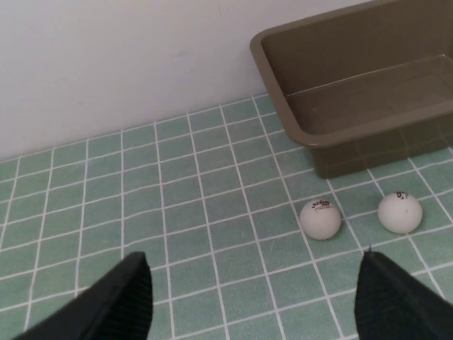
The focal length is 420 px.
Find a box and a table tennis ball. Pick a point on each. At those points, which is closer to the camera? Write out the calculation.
Box: at (401, 77), depth ≈ 58.5 cm
Table tennis ball: at (399, 210), depth ≈ 40.0 cm
Depths: 40.0 < 58.5
Closer: table tennis ball
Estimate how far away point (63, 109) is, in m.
0.57
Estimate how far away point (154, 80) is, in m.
0.57
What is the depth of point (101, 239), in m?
0.48
